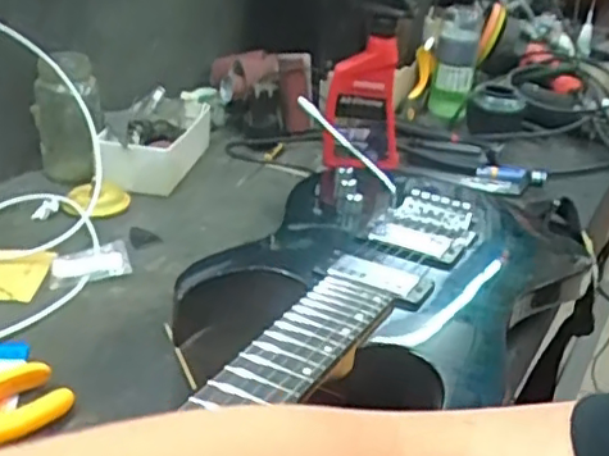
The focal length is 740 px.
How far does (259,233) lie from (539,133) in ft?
1.772

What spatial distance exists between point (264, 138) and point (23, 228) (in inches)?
14.73

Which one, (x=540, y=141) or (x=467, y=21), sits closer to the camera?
(x=540, y=141)

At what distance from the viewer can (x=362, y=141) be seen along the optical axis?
37.91 inches

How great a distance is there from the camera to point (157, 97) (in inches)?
39.53

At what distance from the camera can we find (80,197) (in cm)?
81.5

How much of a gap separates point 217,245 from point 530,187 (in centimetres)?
43.1

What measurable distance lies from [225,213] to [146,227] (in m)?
0.090

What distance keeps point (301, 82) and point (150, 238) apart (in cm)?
38.9

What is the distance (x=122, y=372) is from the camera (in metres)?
0.588

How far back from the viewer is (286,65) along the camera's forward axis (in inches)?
41.71

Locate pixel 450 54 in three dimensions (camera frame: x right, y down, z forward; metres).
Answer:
(0.272, -0.324, 1.372)

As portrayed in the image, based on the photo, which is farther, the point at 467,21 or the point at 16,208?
the point at 467,21

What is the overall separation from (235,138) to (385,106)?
22.1cm

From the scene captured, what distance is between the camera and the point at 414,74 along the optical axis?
1.281 m

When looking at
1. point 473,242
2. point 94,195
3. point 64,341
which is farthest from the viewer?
point 94,195

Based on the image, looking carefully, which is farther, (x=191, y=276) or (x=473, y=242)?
(x=473, y=242)

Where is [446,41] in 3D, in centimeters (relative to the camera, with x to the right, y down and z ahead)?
(25.4, -33.3, 131.6)

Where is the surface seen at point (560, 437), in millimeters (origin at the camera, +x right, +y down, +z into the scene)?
(86, 70, 246)

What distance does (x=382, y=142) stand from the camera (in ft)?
3.178

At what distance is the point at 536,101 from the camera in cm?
117.4

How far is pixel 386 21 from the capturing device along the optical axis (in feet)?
3.138

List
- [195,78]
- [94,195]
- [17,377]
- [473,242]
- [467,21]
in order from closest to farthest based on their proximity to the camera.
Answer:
[17,377] < [473,242] < [94,195] < [195,78] < [467,21]
